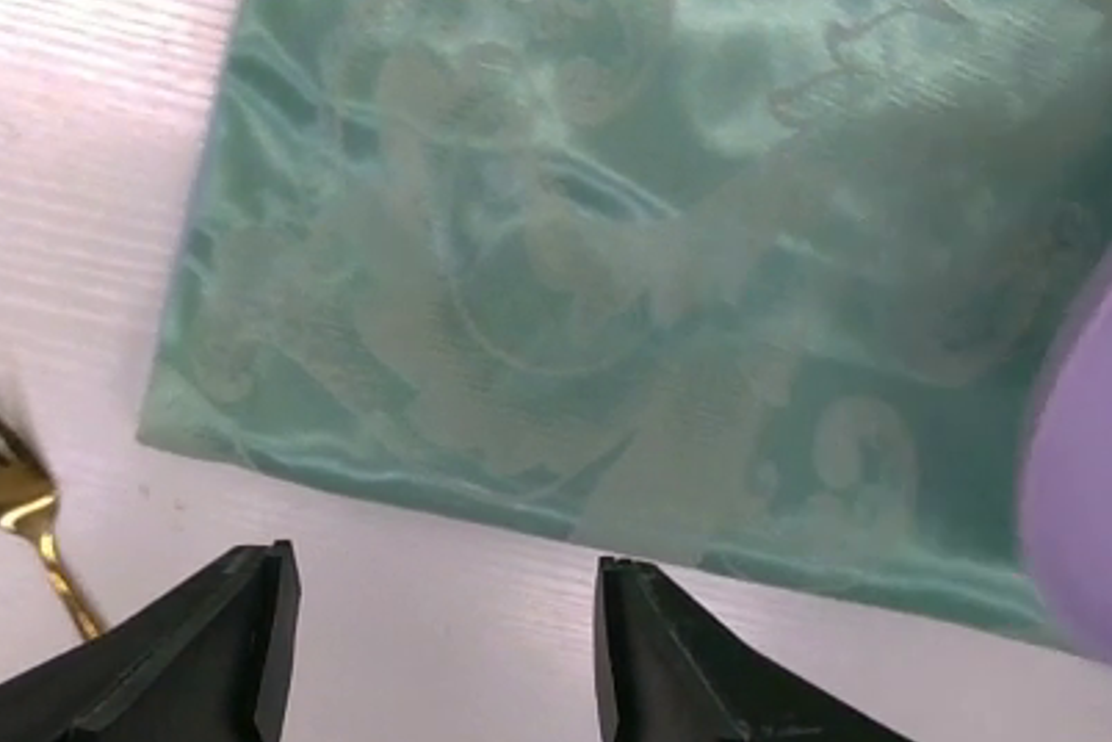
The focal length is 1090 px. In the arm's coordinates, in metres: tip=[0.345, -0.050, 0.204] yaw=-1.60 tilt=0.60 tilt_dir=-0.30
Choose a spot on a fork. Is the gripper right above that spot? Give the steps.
Fork: at (4, 474)
Going straight down, the gripper lands at: (353, 326)
Offset right in the image ≈ -0.106 m
Offset up in the image ≈ -0.043 m
Image right, in the arm's axes = (cos(yaw), sin(yaw)) = (cos(-1.60), sin(-1.60)) = (-0.029, -1.000)
Image up, in the arm's axes = (-sin(yaw), cos(yaw)) = (1.000, -0.029)
Move = offset right × image right + offset up × image up = -0.106 × (-0.029, -1.000) + (-0.043) × (1.000, -0.029) = (-0.040, 0.107) m
Target = tip + move = (0.345, -0.050) + (-0.040, 0.107) = (0.305, 0.057) m
Distance to move = √((-0.040)² + 0.107²) = 0.114 m
Lined up (within 0.02 m)? 0.114 ≥ 0.02, so no
